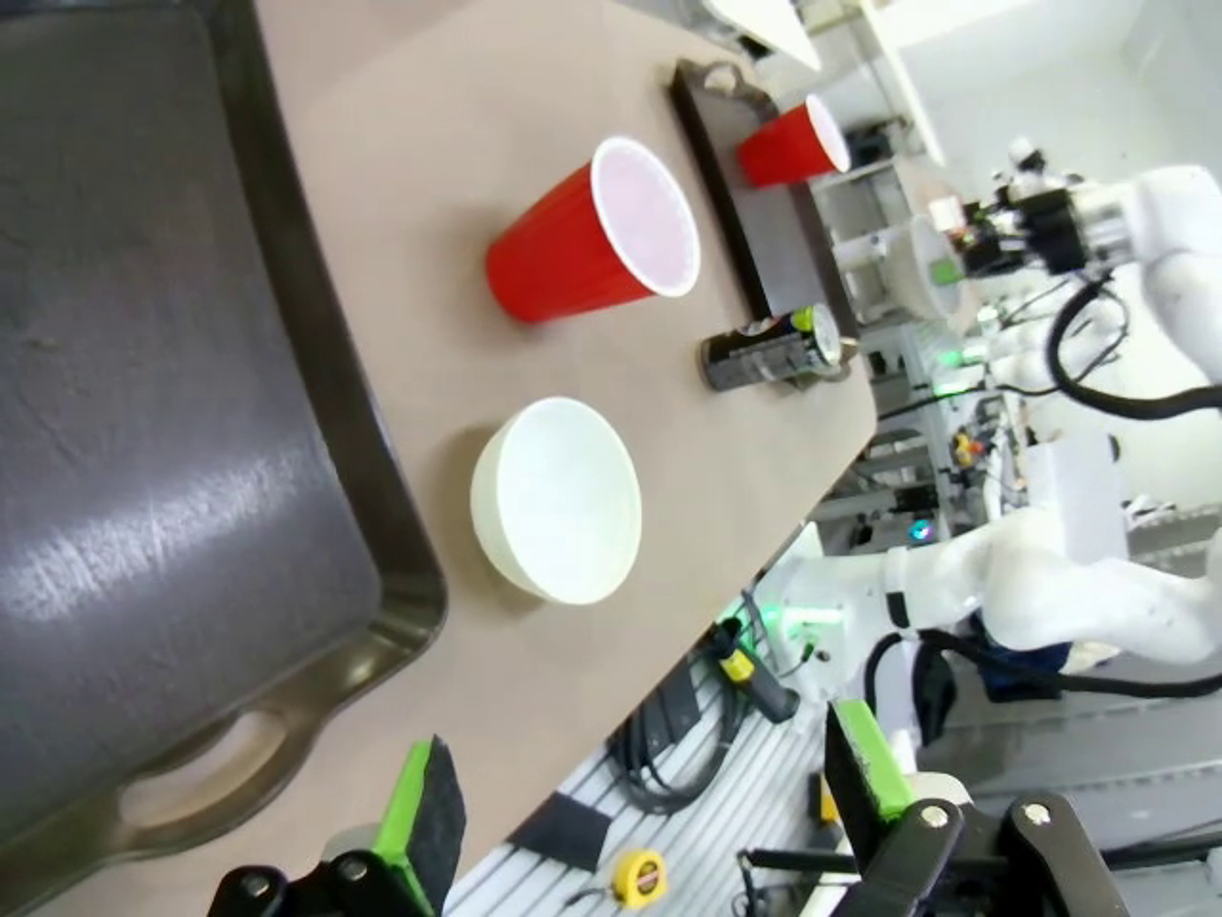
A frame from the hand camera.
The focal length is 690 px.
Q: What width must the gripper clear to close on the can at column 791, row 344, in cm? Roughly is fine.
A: 5
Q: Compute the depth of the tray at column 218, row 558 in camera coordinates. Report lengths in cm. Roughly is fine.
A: 26
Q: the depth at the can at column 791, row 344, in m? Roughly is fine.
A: 0.54
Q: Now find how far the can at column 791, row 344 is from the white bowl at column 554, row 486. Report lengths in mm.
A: 262
